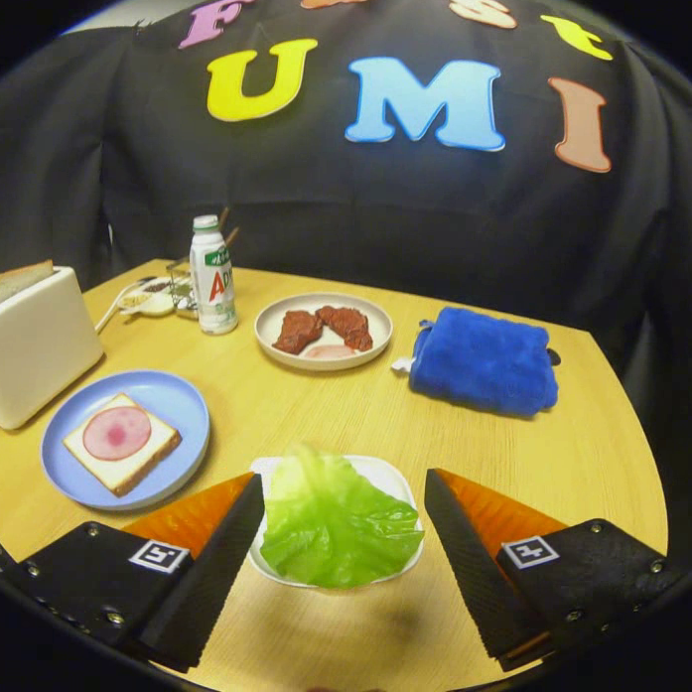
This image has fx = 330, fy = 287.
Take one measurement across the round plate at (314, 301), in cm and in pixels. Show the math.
Real span ≈ 21.1 cm
Edges: (255, 332), (391, 332)
Span in the image = 391 - 255 = 136 px
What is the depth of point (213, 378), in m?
0.406
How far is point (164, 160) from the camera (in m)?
0.671
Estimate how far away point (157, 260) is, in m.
0.882
